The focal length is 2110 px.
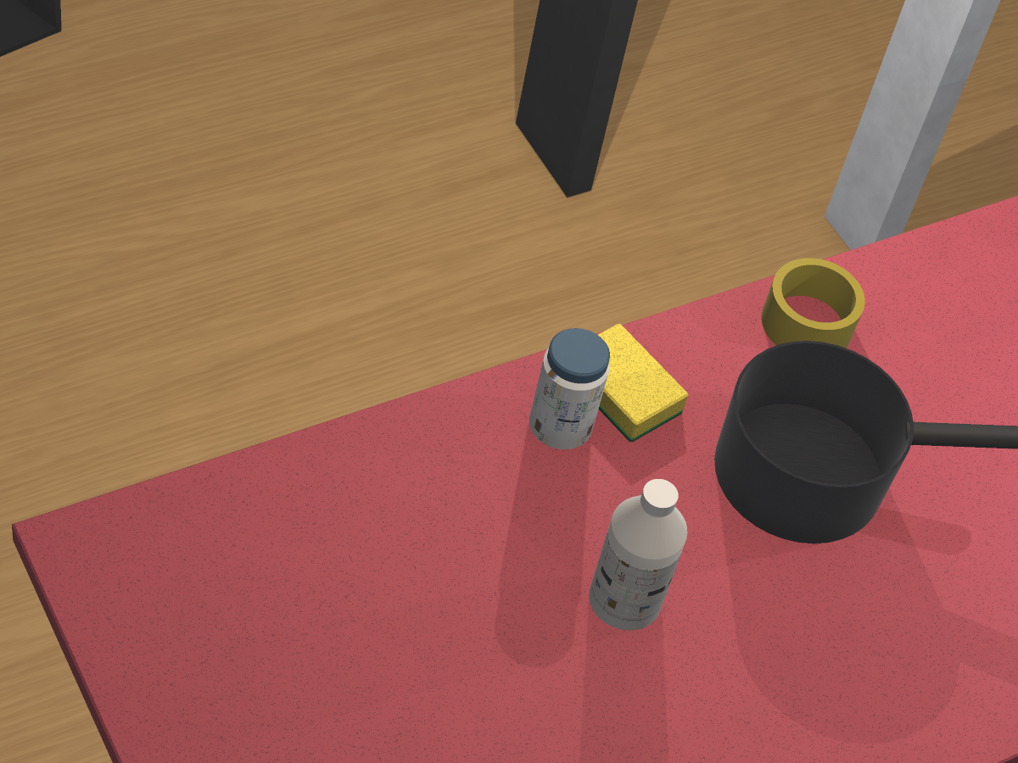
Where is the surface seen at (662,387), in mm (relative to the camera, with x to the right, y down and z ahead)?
(147, 6, 2021)

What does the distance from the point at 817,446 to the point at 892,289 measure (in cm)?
23.9

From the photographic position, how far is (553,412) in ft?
6.403

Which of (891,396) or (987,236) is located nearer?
(891,396)

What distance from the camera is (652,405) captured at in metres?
2.005

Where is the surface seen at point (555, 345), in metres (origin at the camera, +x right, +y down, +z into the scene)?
(0.042, -0.033, 1.922)

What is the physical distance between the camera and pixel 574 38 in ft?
10.878

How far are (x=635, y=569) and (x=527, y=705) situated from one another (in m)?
0.152

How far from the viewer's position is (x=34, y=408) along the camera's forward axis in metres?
3.095

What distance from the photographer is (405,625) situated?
6.078ft

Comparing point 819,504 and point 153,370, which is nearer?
point 819,504

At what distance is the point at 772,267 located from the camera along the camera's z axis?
3.478 m

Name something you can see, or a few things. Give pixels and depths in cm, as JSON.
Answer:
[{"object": "bottle", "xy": [639, 558], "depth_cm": 179.4}, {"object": "jar", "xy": [569, 388], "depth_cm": 191.9}]

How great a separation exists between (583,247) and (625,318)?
15.9 centimetres

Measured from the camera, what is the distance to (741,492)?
6.431ft

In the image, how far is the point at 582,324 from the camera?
334.3cm

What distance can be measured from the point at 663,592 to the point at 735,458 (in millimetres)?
166

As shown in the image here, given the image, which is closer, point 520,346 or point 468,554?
point 468,554
